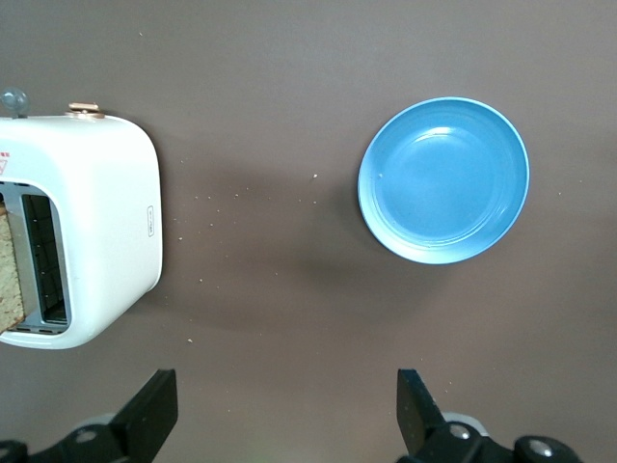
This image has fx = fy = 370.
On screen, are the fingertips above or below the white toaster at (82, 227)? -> below
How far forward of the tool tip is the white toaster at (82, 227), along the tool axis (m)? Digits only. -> 0.173
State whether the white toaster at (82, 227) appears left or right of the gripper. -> left
